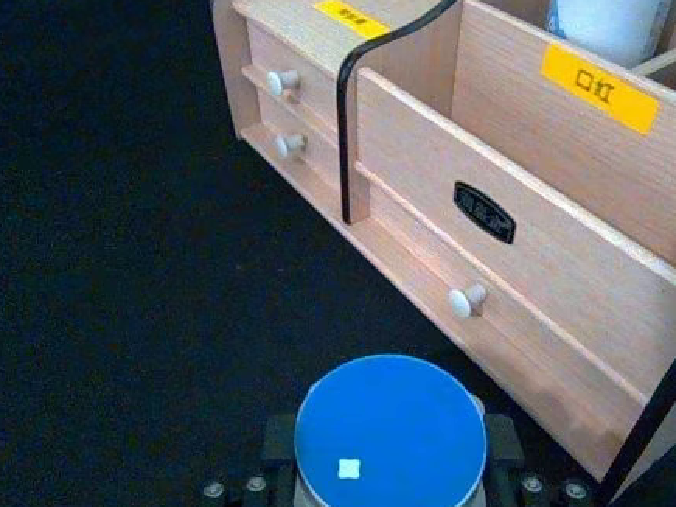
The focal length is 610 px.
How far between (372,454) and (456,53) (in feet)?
0.64

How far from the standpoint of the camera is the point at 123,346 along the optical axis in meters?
0.27

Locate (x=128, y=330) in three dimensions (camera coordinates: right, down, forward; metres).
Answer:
(-0.092, 0.034, 0.272)

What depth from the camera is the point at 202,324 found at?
0.27 meters

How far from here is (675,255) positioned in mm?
221

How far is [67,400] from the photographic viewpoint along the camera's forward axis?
0.25 metres

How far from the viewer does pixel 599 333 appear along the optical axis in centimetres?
18.9

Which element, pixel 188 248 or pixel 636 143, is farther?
pixel 188 248

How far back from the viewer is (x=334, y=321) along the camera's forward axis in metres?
0.27

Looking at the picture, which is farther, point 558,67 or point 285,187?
point 285,187

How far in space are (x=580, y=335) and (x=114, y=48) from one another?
407 mm

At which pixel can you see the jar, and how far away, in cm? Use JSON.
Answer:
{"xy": [389, 454], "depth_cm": 14.2}

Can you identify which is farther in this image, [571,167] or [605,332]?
[571,167]

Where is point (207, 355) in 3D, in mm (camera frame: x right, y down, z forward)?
(-55, 43, 261)

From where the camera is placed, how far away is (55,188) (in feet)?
1.13

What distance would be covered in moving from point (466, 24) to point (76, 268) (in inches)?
8.44

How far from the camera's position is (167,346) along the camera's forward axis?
0.27m

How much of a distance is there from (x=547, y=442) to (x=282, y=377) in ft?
0.35
